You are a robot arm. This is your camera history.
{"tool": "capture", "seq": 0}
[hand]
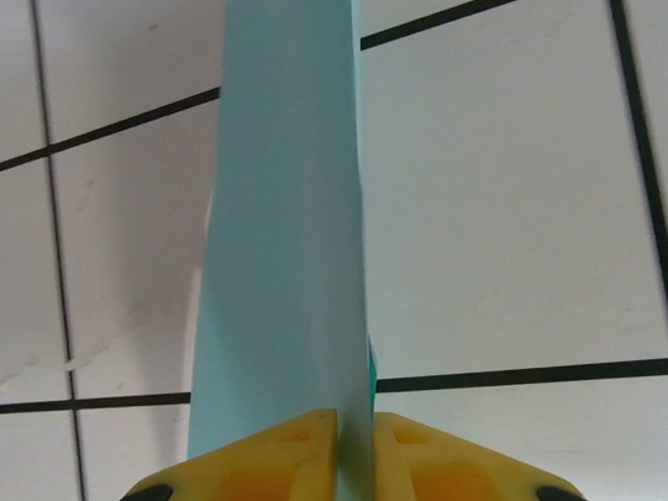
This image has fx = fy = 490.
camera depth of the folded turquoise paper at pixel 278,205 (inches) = 6
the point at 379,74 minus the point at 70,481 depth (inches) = -2
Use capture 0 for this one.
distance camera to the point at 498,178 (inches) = 5
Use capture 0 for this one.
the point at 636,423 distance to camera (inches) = 5
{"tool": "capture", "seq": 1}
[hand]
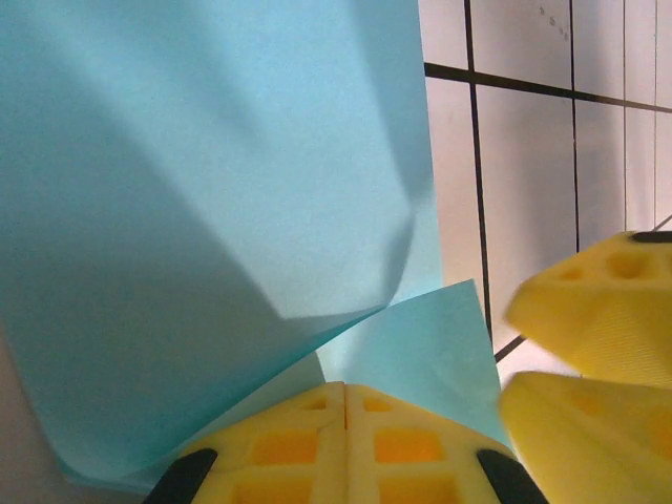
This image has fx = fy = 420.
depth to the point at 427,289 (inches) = 5
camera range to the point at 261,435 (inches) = 3
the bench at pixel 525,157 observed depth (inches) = 7
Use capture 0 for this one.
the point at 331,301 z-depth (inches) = 6
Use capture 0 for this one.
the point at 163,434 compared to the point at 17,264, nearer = point at 163,434
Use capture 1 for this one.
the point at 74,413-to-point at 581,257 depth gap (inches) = 2
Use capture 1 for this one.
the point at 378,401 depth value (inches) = 3
